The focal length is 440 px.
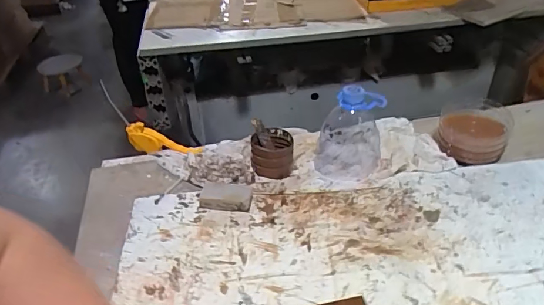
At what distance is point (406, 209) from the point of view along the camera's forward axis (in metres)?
0.609

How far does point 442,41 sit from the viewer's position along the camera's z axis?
4.543 ft

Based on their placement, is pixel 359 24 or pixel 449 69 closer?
pixel 359 24

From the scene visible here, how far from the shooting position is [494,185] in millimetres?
639

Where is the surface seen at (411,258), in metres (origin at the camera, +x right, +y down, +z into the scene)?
(0.170, 0.130, 0.541)

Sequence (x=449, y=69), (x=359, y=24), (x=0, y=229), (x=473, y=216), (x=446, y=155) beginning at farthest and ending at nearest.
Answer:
(x=449, y=69) → (x=359, y=24) → (x=446, y=155) → (x=473, y=216) → (x=0, y=229)

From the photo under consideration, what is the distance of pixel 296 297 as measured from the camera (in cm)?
50.3

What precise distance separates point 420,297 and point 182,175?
38.7cm

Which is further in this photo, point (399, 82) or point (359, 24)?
point (399, 82)

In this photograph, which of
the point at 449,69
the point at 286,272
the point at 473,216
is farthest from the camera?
the point at 449,69

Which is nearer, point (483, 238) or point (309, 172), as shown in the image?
point (483, 238)

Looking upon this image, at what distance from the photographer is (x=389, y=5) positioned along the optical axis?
133.4cm

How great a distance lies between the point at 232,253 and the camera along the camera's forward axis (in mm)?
561

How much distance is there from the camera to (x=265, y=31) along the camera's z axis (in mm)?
1262

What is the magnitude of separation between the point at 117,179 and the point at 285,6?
0.972 metres

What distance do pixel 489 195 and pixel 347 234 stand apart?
21.8 centimetres

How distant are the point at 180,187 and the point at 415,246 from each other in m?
0.346

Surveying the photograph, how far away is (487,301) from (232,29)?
1.028 metres

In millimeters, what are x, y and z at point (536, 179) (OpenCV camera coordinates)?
(378, 38, 633)

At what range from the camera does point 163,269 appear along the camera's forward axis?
0.543 m

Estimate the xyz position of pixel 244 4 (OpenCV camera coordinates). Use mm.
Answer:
(-91, -494, 1481)

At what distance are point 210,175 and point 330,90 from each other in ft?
3.751

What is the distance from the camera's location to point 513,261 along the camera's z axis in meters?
0.530
